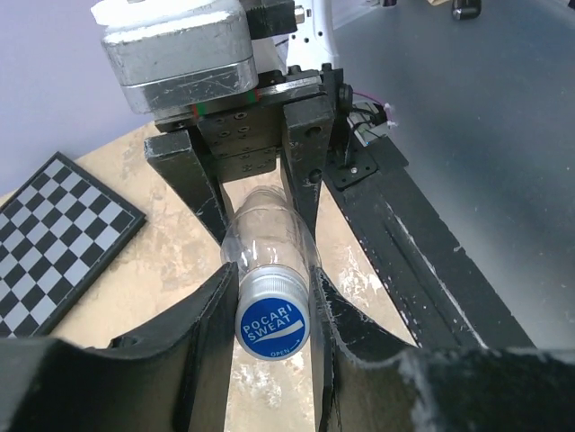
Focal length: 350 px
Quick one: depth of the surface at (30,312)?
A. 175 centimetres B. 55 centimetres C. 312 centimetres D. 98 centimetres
B
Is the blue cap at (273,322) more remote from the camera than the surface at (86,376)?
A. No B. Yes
B
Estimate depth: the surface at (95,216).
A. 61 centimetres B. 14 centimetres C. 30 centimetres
A
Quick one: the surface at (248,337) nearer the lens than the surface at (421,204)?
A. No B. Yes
B
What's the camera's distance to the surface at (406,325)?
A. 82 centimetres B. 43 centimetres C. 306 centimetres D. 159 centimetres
B
